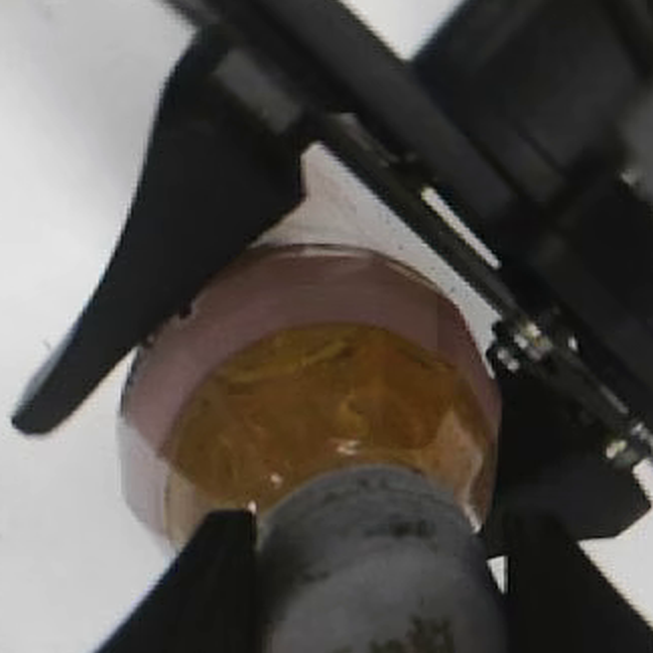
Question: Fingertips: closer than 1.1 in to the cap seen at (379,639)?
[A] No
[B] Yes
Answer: B

